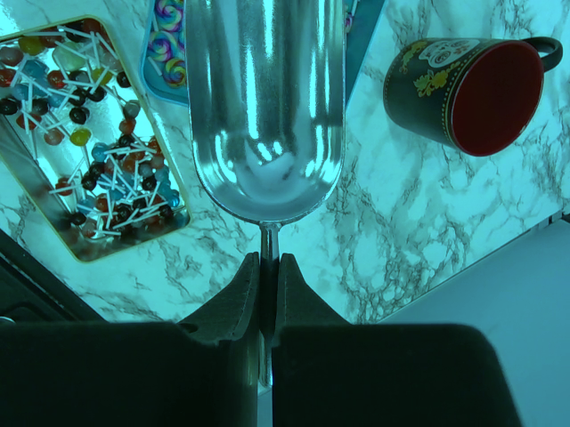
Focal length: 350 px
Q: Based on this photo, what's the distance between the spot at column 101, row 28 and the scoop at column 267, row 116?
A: around 0.251 metres
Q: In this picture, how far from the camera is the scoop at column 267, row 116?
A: around 0.122 metres
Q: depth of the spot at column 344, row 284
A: around 0.517 metres
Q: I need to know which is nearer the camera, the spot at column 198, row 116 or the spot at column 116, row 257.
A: the spot at column 198, row 116
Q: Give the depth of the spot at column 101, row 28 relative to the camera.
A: around 0.286 metres
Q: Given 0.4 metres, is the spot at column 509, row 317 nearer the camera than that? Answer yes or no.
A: no
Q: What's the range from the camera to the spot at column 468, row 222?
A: around 0.543 metres
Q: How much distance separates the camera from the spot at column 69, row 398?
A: around 0.030 metres
